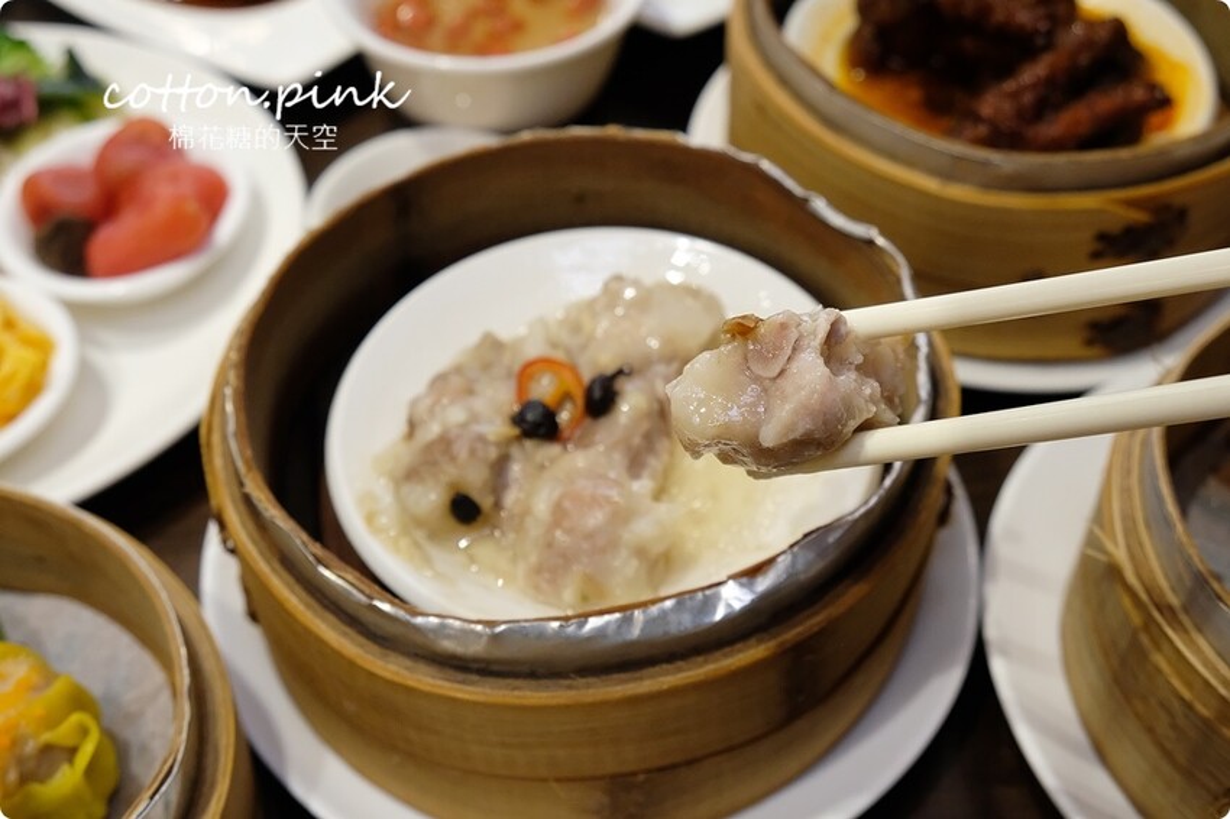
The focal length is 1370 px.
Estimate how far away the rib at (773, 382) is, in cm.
26.8
